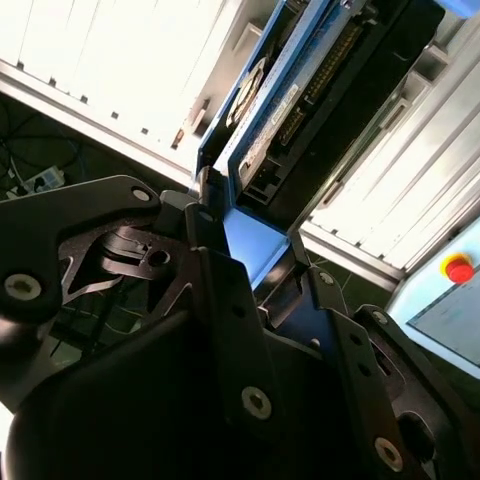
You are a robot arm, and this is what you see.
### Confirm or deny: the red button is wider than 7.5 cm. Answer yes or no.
No.

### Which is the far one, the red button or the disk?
That's the red button.

